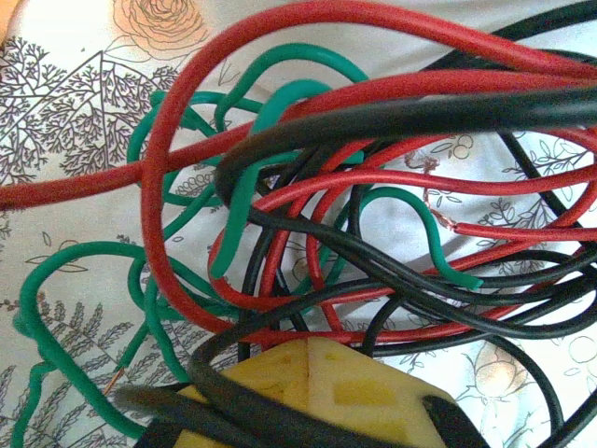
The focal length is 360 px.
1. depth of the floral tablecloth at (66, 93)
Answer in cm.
11.9 centimetres
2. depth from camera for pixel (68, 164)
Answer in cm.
11.6 centimetres
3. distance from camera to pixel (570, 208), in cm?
10.4 centimetres
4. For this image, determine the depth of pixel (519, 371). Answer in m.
0.108 metres
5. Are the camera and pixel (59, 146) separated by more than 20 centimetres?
No
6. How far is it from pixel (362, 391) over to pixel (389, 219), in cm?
5.9 centimetres
